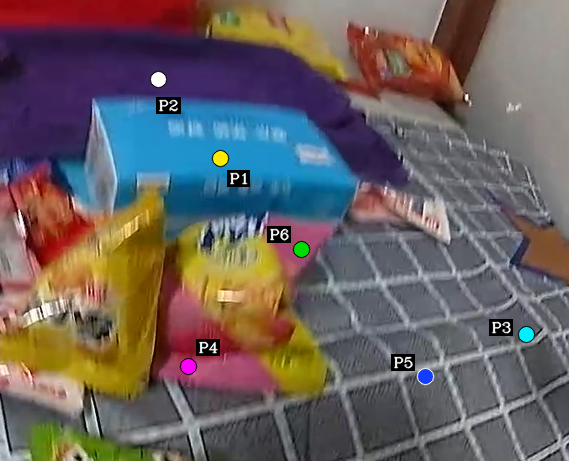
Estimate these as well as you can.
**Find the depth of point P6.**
about 10.2 in

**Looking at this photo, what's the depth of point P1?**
about 11.4 in

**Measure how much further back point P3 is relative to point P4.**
about 5.3 in

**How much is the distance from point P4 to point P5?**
about 5.6 in

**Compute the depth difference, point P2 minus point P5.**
about 7.3 in

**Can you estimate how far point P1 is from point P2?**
about 8.8 in

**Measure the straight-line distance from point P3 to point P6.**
about 8.4 in

